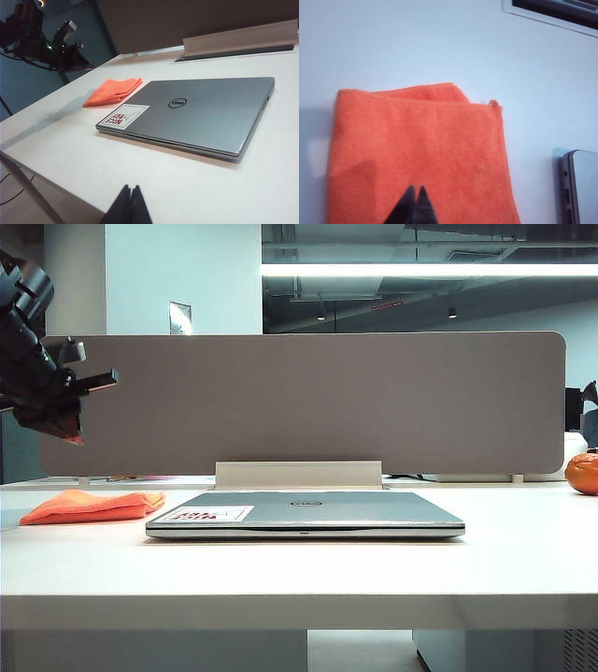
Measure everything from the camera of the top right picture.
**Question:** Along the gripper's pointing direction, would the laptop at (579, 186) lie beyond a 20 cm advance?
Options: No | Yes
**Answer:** No

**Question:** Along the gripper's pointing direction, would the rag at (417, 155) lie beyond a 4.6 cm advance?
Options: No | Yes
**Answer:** Yes

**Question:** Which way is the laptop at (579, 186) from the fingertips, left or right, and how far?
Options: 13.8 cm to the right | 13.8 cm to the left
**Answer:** 13.8 cm to the right

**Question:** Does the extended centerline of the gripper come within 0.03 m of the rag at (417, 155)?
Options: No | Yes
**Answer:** No

